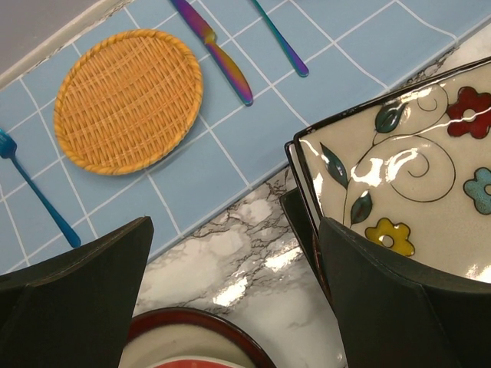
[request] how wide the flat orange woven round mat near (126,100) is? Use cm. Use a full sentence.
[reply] The breadth of the flat orange woven round mat near (126,100) is about 17.6 cm.
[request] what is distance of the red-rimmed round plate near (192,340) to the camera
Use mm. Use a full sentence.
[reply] The red-rimmed round plate near (192,340) sits 265 mm from the camera.
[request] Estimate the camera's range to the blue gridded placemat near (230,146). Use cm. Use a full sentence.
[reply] Measured from the camera, the blue gridded placemat near (230,146) is 31.4 cm away.
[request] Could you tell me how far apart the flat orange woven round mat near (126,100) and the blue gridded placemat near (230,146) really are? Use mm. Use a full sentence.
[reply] A string stretched from the flat orange woven round mat near (126,100) to the blue gridded placemat near (230,146) would measure 137 mm.
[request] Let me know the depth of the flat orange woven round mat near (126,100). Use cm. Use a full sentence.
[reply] The distance between the lens and the flat orange woven round mat near (126,100) is 34.4 cm.
